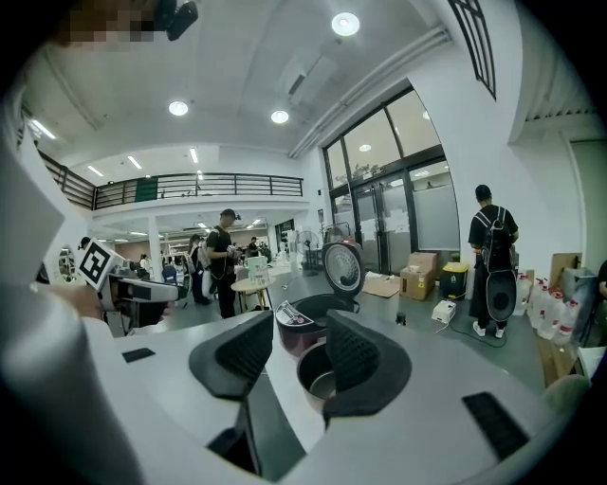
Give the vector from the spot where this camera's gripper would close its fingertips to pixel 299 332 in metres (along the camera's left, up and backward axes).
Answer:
(0.001, -0.278, -0.344)

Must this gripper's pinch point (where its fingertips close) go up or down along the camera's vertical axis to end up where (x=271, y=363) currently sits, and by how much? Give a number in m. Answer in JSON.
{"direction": "down", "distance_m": 0.462}

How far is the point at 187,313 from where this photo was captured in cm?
213.6

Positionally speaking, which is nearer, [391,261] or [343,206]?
[391,261]

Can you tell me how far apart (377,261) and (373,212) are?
1.290 meters

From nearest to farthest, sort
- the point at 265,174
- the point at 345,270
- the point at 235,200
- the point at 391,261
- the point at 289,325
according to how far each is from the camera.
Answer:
the point at 289,325 < the point at 345,270 < the point at 391,261 < the point at 235,200 < the point at 265,174

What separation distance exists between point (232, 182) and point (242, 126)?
197.7 centimetres

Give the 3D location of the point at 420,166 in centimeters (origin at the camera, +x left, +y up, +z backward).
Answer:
(-246.1, 150.7, -227.2)

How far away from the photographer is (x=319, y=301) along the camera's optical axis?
2.356ft

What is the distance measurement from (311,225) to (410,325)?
14.466 feet

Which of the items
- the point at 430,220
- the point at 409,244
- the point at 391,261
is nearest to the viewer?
the point at 430,220

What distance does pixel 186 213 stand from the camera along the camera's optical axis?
344.1cm

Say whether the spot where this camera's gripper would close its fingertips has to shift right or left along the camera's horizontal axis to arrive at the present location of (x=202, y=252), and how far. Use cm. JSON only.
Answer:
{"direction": "left", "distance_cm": 130.0}

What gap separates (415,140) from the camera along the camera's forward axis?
7.241 feet

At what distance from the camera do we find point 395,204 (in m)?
2.932

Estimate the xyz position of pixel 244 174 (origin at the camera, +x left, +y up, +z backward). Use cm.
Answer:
(191.7, 214.8, -437.6)

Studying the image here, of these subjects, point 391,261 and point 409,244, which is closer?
point 409,244

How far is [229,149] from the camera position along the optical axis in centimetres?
420.4

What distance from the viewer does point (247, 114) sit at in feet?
11.667

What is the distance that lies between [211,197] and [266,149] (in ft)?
8.674

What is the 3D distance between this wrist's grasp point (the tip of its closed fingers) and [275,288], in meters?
3.743

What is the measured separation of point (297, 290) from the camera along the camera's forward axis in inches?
129.62

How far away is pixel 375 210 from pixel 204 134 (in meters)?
5.556

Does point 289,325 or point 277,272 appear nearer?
point 289,325

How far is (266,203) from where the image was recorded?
465.3 centimetres

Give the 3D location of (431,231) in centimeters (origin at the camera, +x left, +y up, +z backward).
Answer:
(-262.3, 14.9, -232.5)

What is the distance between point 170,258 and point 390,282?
671.8 centimetres
